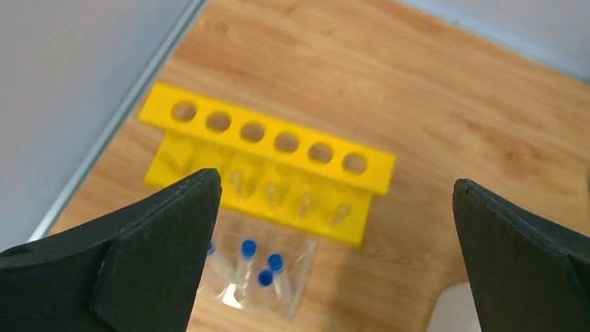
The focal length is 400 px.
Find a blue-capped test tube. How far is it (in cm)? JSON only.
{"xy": [275, 260], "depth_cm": 33.4}
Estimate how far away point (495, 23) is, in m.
0.55
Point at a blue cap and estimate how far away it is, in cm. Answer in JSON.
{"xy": [249, 249], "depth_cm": 33.4}
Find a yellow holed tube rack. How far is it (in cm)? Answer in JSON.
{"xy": [299, 193], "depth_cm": 42.7}
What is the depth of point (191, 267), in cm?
12.4
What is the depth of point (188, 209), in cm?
12.1
